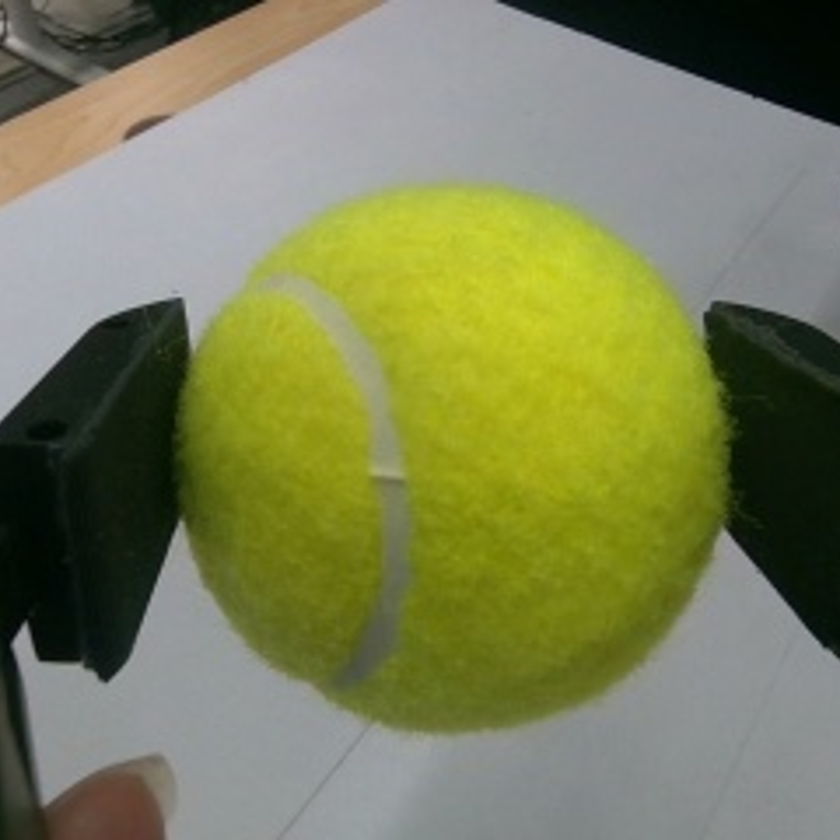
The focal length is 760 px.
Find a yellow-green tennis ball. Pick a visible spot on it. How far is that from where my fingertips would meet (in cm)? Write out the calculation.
Where the fingertips would meet: pixel (429, 387), depth ≈ 10.8 cm
Yellow-green tennis ball: pixel (453, 421), depth ≈ 7.9 cm
Ahead = object depth - fingertip depth = 7.9 - 10.8 = -2.9 cm
Right of the fingertips ≈ 0.1 cm
Down from the fingertips ≈ 0.5 cm
Distance = √(ahead² + right² + down²) = √((-2.9)² + 0.1² + 0.5²) = 2.9 cm
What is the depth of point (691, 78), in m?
0.49
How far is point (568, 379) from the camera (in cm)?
8.1
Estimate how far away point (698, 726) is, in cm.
23.1
